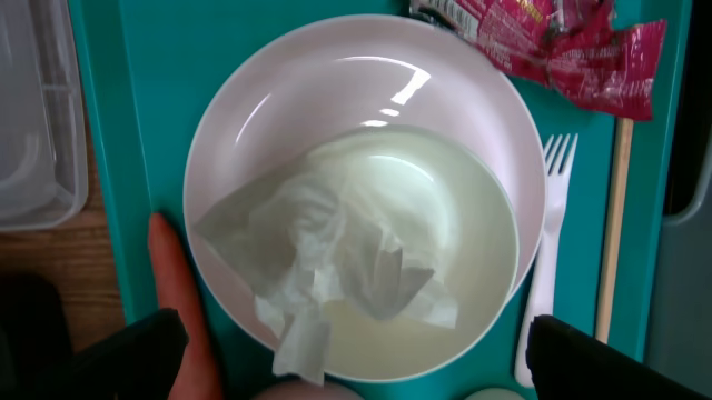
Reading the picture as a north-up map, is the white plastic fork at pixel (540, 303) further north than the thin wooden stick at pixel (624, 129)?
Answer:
no
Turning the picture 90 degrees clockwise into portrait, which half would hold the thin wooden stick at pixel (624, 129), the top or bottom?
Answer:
bottom
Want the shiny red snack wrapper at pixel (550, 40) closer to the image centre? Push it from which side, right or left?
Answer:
right
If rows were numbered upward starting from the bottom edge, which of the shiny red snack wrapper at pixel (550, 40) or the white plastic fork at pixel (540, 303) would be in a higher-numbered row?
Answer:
the shiny red snack wrapper
